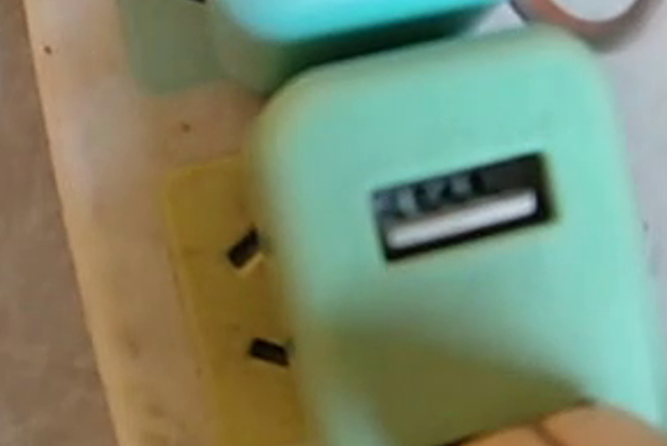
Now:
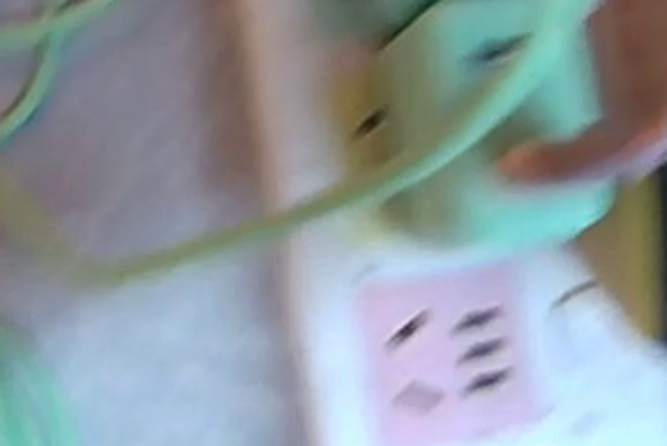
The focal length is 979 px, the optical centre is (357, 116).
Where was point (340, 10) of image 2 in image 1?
[185, 45]
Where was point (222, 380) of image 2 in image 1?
out of view
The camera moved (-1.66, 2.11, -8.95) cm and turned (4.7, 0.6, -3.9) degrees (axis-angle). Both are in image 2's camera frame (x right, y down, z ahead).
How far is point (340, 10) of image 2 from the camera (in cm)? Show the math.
In image 1: (185, 45)
Lens distortion: small
With the camera's turn undone = (185, 45) rotated by (-4.7, -0.6, 3.9) degrees = (177, 113)
Disparity in x = 177 − 340 = -163 px
Pixels from centre = 177 − 357 = -180 px
Depth = (focal length × move right − pixels from centre × move ahead) ÷ disparity = (979 × (-1.66) − (-180) × (-8.95)) ÷ (-163) = (-1625.14 − 1611) ÷ (-163) = -3236.14 ÷ (-163) = 19.9 cm
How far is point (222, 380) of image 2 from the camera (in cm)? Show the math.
In image 1: out of view, so can't triangulate
Estimated depth ≈ 21.1 cm
